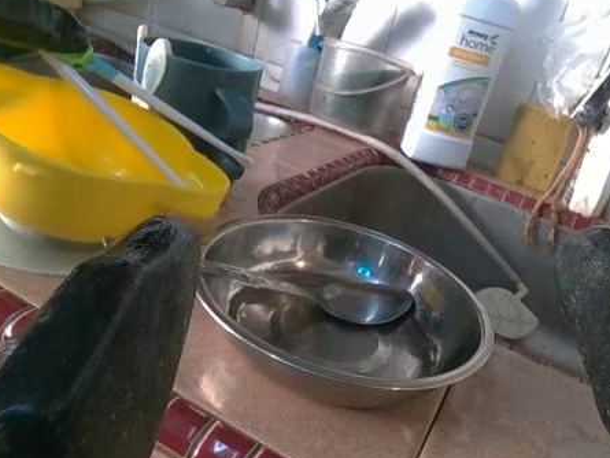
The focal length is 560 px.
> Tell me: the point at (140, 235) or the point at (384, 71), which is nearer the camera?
Closer: the point at (140, 235)
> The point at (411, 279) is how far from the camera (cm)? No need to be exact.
32 cm or so.
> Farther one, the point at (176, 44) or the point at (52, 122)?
I'd go with the point at (176, 44).
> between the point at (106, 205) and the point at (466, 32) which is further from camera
The point at (466, 32) is the farther one.
